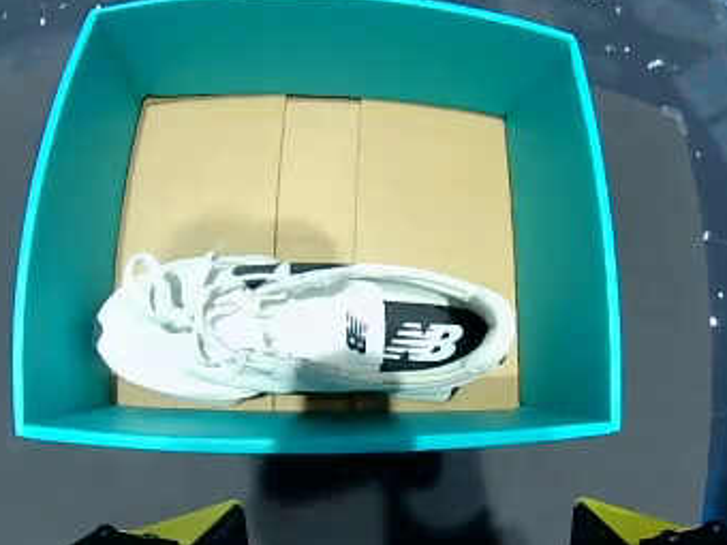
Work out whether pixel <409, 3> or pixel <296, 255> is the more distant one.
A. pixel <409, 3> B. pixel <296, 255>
B
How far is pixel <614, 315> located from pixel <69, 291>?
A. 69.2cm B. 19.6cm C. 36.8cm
C
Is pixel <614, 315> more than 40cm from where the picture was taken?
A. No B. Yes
A
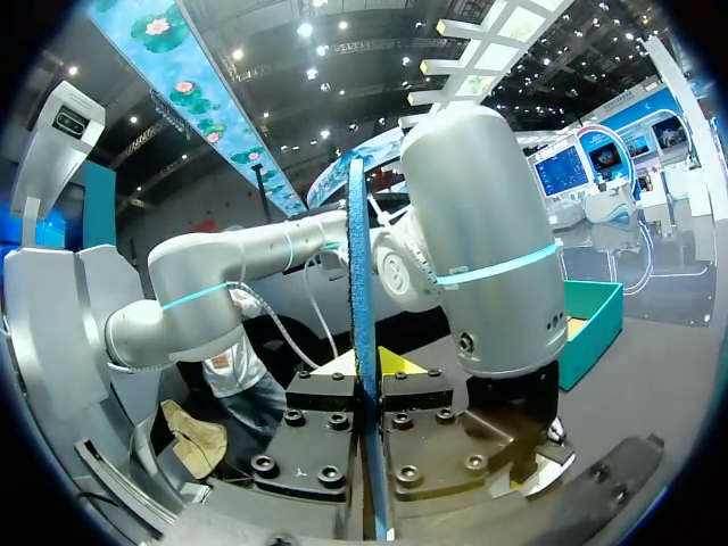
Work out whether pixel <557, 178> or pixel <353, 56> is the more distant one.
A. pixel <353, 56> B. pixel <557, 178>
B
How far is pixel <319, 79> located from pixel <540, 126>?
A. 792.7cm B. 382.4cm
A
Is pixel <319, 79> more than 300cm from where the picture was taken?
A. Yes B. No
A
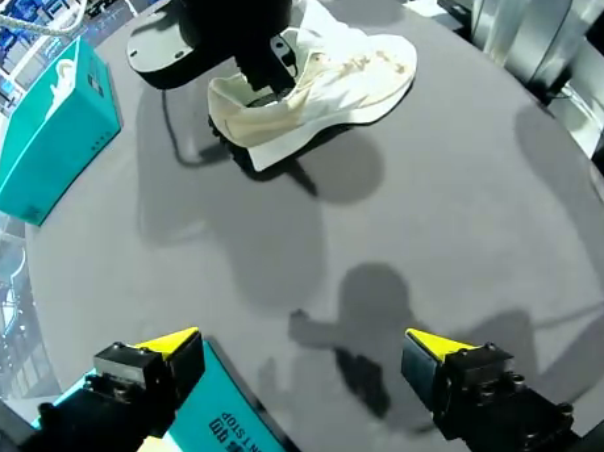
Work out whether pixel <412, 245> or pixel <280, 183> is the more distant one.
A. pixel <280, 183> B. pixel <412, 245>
A
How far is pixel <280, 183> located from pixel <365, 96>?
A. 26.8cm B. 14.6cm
B
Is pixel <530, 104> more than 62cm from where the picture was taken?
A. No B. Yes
A
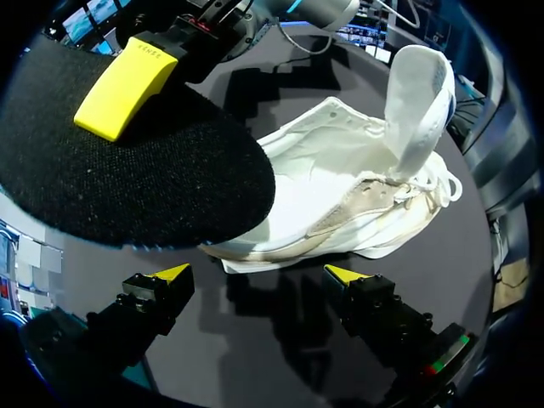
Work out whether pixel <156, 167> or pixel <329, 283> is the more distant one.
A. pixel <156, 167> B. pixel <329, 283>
B
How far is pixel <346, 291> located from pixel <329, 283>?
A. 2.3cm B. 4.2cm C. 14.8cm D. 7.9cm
A
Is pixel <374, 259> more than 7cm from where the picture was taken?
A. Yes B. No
A
